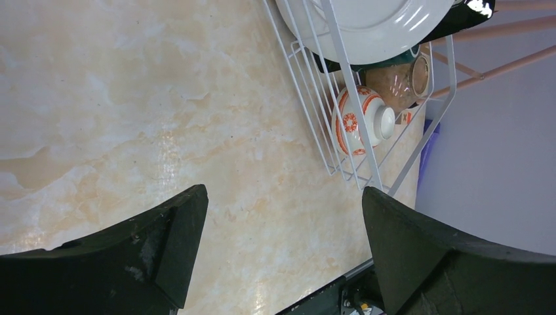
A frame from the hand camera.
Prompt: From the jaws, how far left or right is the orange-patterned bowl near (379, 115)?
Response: 135 mm to the right

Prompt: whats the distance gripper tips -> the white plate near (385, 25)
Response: 255 mm

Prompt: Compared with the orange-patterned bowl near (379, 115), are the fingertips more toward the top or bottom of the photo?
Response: bottom

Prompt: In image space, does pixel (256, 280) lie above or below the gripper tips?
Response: below

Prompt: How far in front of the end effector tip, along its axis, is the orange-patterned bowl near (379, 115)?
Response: 220 mm

